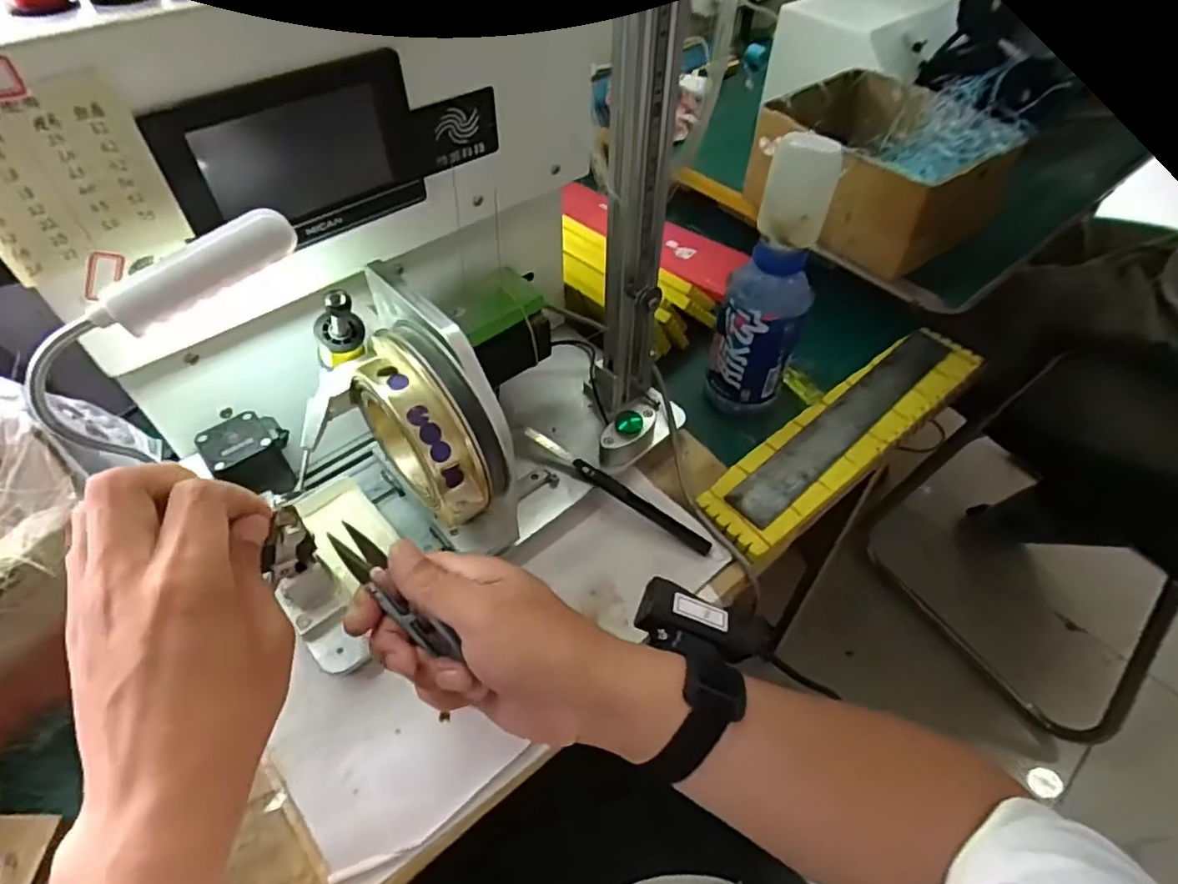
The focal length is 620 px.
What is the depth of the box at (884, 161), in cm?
61.2
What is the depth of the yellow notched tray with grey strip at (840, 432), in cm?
56.1
